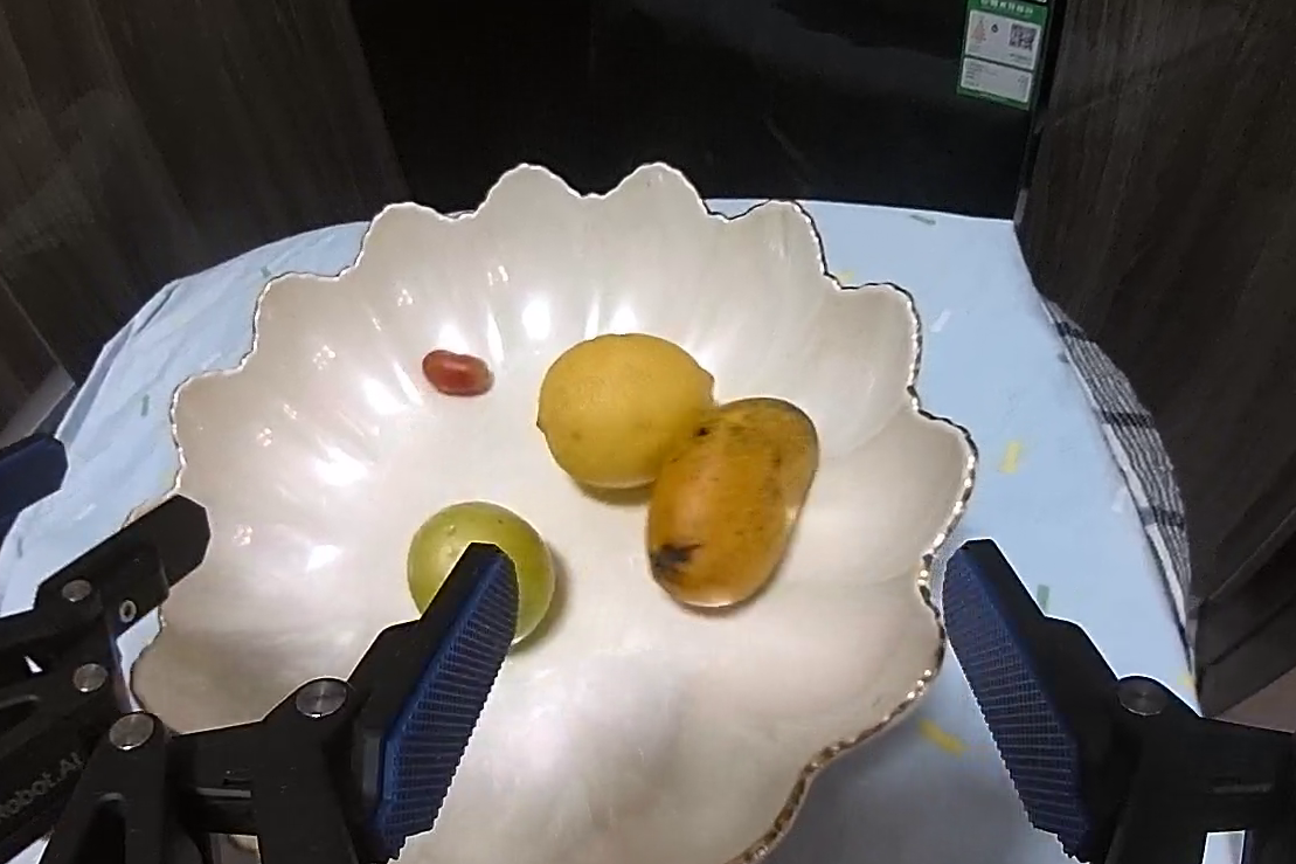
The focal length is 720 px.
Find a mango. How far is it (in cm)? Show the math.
Pixel: (728, 495)
Edge pixels: (686, 604), (766, 397)
Apparent size = sqrt((766 - 686)**2 + (604 - 397)**2) = 222 px
Real size ~ 7.2 cm
Depth = focal length * real size / apparent size = 720 * 7.2 / 222 = 23.4 cm
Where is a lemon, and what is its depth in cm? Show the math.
Pixel: (617, 400)
Edge pixels: (563, 469), (668, 341)
Apparent size = sqrt((668 - 563)**2 + (469 - 341)**2) = 166 px
Real size ~ 5.6 cm
Depth = focal length * real size / apparent size = 720 * 5.6 / 166 = 24.3 cm
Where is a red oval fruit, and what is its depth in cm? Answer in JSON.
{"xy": [456, 373], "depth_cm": 29.1}
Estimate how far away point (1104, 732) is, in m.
0.07
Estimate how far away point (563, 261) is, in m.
0.30
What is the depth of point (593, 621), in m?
0.23
